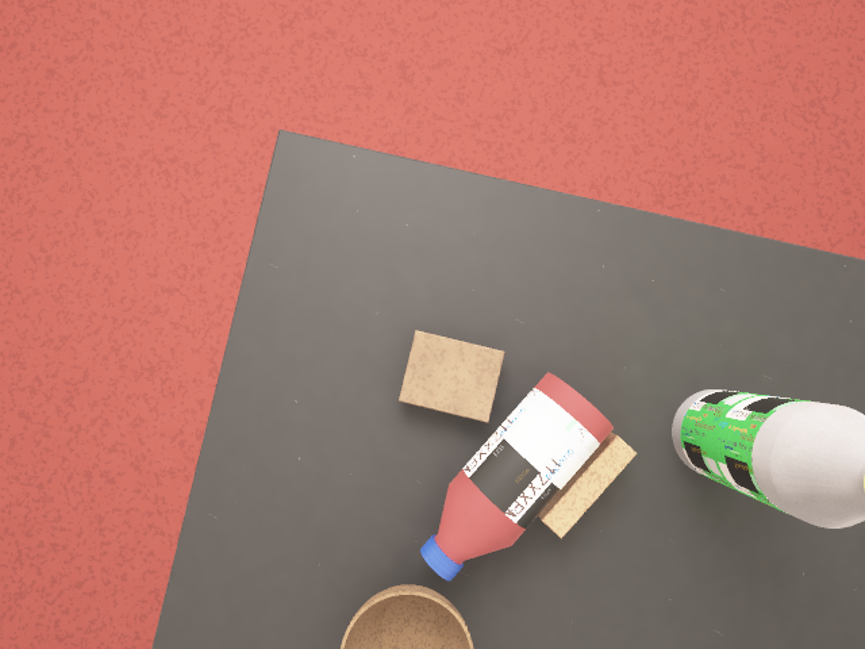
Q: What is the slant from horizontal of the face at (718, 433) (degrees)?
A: 90
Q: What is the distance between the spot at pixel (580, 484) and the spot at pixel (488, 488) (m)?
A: 0.071
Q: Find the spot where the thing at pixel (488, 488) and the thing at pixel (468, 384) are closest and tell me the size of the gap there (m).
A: 0.008
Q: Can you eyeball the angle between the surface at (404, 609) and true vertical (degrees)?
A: 90
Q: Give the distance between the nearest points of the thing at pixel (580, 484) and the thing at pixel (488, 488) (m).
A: 0.004
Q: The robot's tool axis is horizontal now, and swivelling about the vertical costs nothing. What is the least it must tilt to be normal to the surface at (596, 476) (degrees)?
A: 90
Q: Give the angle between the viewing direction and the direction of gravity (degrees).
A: 3
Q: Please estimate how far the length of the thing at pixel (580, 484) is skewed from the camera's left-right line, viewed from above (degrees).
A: 47
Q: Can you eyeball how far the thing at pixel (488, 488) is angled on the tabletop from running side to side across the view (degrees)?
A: 48
